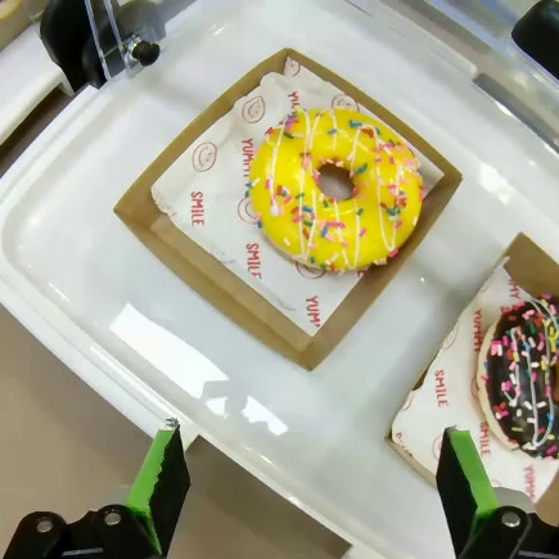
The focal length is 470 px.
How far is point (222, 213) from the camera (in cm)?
25.6
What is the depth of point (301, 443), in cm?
24.3
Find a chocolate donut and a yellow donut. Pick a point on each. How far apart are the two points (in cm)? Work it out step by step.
Chocolate donut: at (546, 372), depth ~ 22.6 cm
Yellow donut: at (329, 234), depth ~ 22.8 cm
Offset across the image ~ 13.9 cm
Depth offset = 22.8 - 22.6 = 0.2 cm
Total distance = sqrt(offset across the image**2 + depth offset**2) = sqrt(13.9**2 + 0.2**2) = 13.9 cm
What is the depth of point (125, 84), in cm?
24.6
